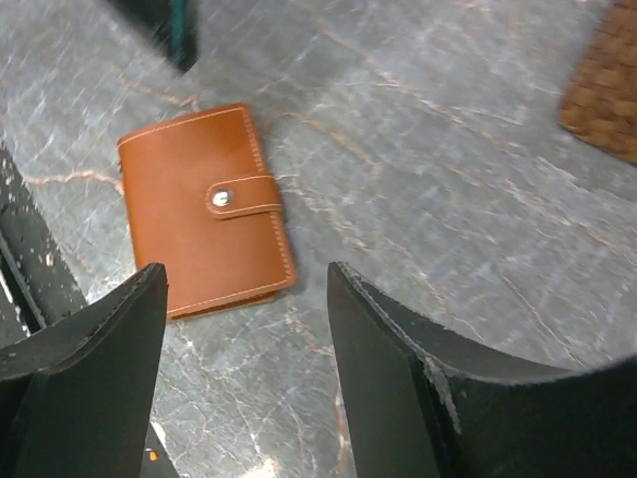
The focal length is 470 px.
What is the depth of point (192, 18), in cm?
18.8
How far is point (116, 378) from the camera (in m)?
0.093
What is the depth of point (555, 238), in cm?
23.7
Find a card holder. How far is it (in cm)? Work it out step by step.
Pixel: (203, 202)
Edges: (183, 117), (225, 308)
Apparent span = √((225 - 183)² + (308 - 117)²) = 196 px
True span ≈ 10.5 cm
Distance = focal length × true span / apparent span = 470 × 10.5 / 196 = 25.2 cm
